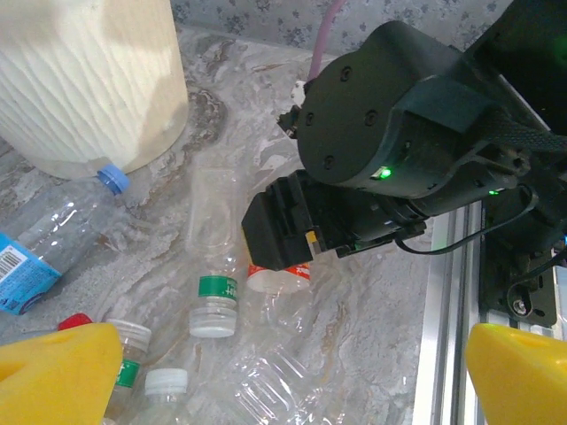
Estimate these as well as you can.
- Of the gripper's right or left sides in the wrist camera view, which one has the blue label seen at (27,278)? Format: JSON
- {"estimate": "left"}
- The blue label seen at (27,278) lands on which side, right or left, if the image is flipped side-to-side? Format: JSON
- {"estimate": "right"}
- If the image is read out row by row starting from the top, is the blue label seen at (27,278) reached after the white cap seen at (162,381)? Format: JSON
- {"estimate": "no"}
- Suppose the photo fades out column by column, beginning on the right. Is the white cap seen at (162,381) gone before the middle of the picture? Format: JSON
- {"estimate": "no"}
